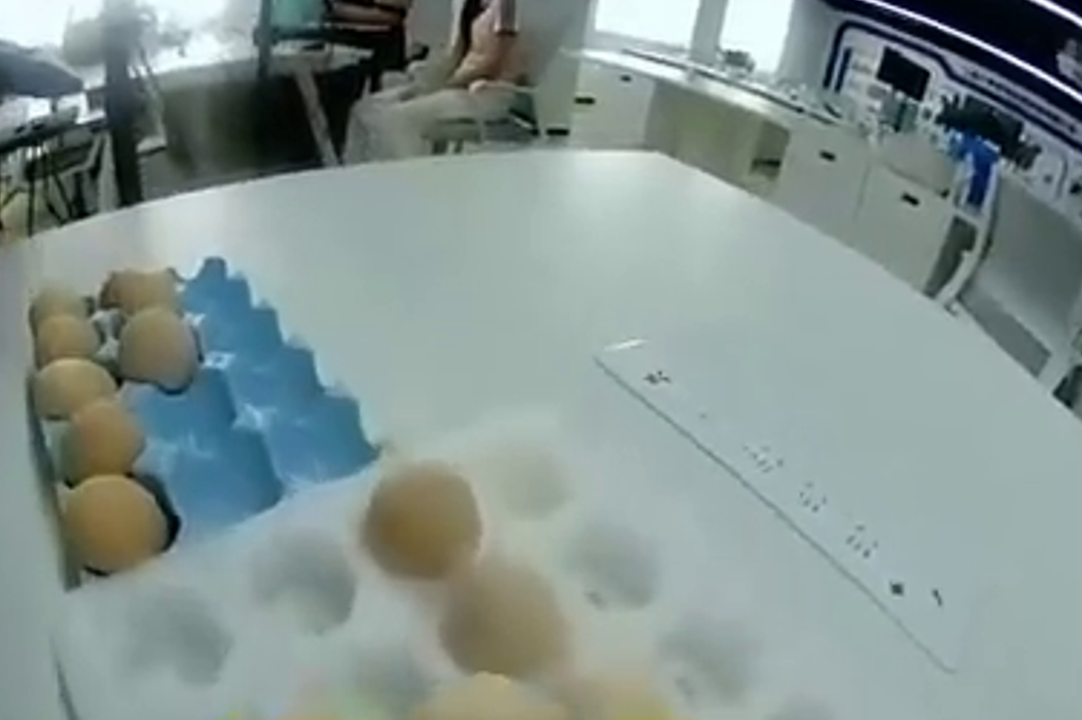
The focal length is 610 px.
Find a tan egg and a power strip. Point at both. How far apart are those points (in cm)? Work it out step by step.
Tan egg: at (424, 525), depth ≈ 20.5 cm
Power strip: at (928, 603), depth ≈ 25.8 cm
Difference across the image ≈ 27.0 cm
Depth difference = 25.8 - 20.5 = 5.3 cm
Distance = √(difference across the image² + depth difference²) = √(27.0² + 5.3²) = 27.5 cm
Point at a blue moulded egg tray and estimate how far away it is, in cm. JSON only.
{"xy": [257, 430], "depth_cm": 24.7}
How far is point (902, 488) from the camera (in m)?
0.329
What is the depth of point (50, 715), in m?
0.167
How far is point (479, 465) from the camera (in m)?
0.255
